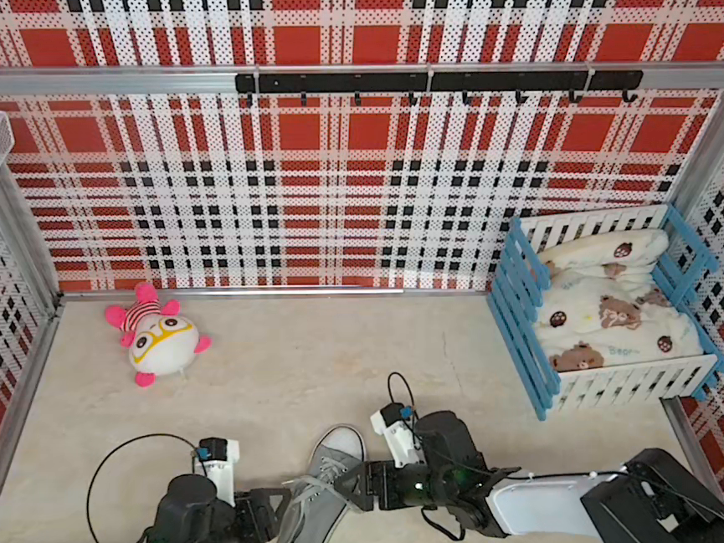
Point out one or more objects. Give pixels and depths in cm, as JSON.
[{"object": "blue white slatted crate", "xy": [580, 391], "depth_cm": 102.1}, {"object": "white pink plush toy", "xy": [158, 339], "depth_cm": 106.1}, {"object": "white printed cloth bundle", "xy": [601, 304], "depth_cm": 106.3}]
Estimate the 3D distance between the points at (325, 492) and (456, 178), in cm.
60.1
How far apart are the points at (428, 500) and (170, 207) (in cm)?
71.7
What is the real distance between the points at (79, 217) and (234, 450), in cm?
62.4
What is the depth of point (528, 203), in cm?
113.2
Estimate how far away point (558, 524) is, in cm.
61.2
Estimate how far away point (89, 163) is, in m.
1.062
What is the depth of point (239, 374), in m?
1.113
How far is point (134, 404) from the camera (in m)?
1.082
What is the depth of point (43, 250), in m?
1.213
